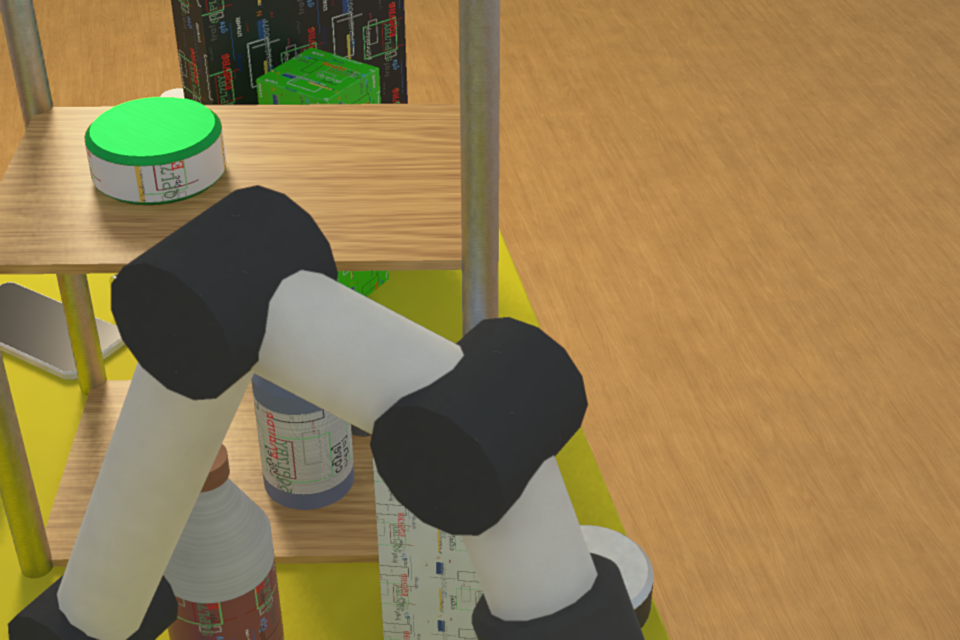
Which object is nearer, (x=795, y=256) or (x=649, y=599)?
(x=649, y=599)

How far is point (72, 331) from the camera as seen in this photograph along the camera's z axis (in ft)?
3.612

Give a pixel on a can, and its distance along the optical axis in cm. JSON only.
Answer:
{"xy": [155, 150], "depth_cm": 88.0}

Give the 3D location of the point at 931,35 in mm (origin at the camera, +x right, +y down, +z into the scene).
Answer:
(1009, -636, 3237)

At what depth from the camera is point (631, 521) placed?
1988 mm

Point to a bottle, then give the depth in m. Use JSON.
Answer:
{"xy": [225, 566], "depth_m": 0.794}

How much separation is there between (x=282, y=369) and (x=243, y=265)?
40 millimetres

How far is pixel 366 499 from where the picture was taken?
3.382 feet

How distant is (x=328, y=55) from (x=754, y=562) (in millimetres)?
1050

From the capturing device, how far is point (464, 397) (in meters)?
0.497

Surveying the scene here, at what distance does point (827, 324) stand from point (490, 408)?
6.369 feet

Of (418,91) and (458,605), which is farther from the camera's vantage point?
(418,91)

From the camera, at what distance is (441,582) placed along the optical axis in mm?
875

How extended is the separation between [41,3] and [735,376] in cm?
200.4

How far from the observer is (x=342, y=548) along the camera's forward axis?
99.2 centimetres

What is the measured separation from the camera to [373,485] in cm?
104.3

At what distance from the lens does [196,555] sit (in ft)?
2.595

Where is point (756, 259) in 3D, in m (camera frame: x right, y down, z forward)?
(0.479, -0.105, 2.510)
